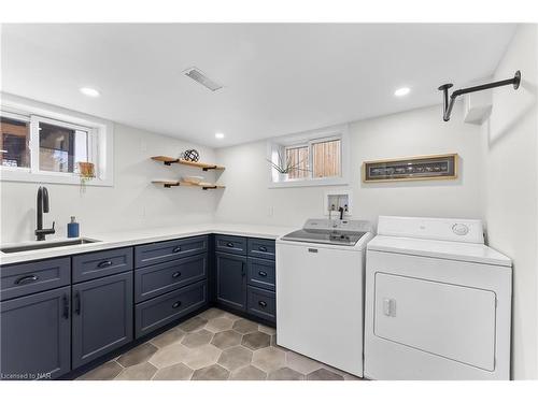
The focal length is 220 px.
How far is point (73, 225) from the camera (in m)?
2.016
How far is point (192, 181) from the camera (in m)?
2.958
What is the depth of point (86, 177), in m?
2.181
